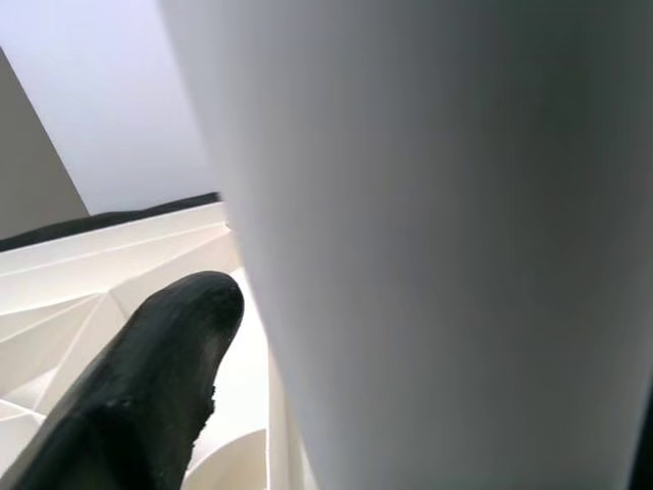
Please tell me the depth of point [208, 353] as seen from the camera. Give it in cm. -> It's roughly 7.5 cm from the lens.
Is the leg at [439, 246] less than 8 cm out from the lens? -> Yes.
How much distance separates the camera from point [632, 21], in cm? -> 3.5 cm or so.
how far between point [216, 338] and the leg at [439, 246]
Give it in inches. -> Roughly 1.9 in in a straight line.
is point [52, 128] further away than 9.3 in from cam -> Yes.
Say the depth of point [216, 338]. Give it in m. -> Its depth is about 0.079 m.
